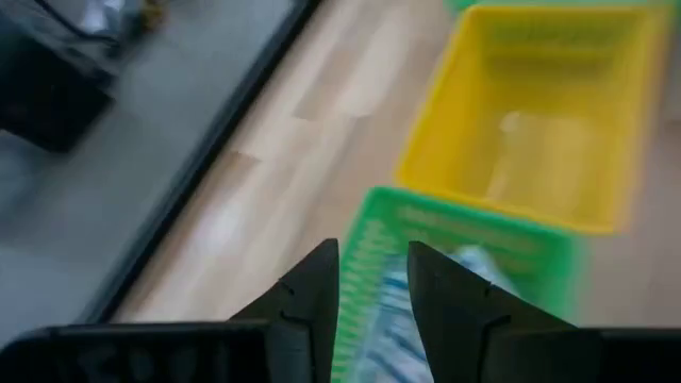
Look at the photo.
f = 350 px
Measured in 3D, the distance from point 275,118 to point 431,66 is 16.1 cm.
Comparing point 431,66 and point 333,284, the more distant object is point 431,66.
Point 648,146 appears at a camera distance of 21.7 cm.
